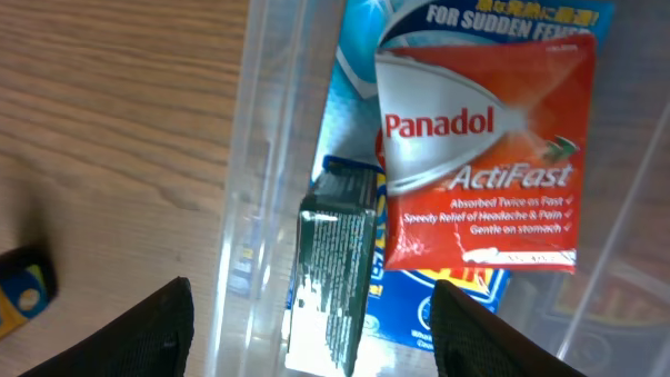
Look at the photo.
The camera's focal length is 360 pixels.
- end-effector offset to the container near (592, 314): right by 154 mm, then down by 80 mm, then forward by 76 mm
